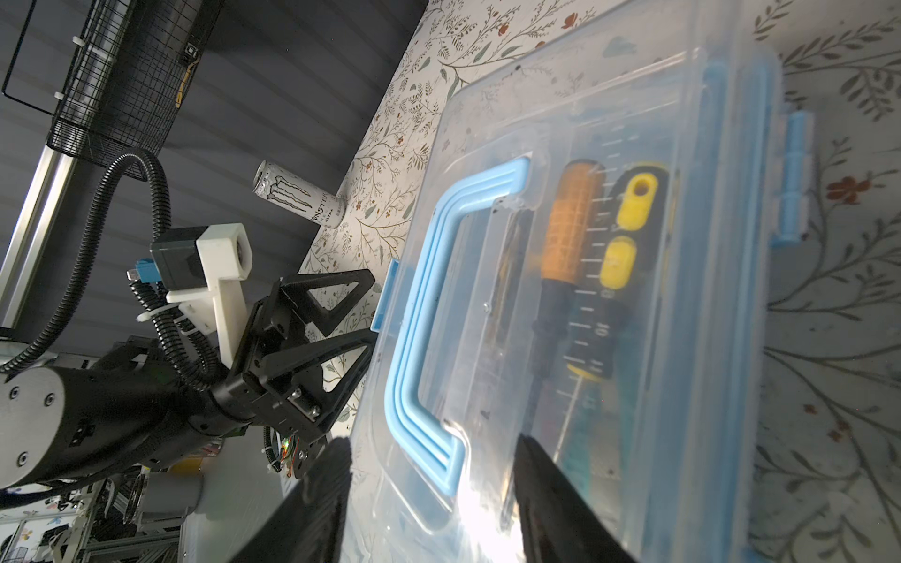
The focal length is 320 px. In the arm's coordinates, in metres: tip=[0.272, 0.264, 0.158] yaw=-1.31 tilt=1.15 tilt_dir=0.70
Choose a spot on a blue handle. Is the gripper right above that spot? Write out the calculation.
Blue handle: pixel (415, 312)
Going straight down, the gripper lands at: (603, 456)
Error right in the image ~ -0.040 m
Error up in the image ~ 0.063 m
Image right, in the arm's axes = (cos(yaw), sin(yaw)) = (cos(-1.31), sin(-1.31)) = (0.258, -0.966)
Image up, in the arm's axes = (-sin(yaw), cos(yaw)) = (0.966, 0.258)
Move = error right * image right + error up * image up = -0.040 * (0.258, -0.966) + 0.063 * (0.966, 0.258) = (0.051, 0.055) m
New position = tip + move = (0.272, 0.264) + (0.051, 0.055) = (0.323, 0.319) m
Distance to move = sqrt(0.051**2 + 0.055**2) = 0.075 m
Lined up (within 0.02 m)? 0.075 >= 0.02, so no
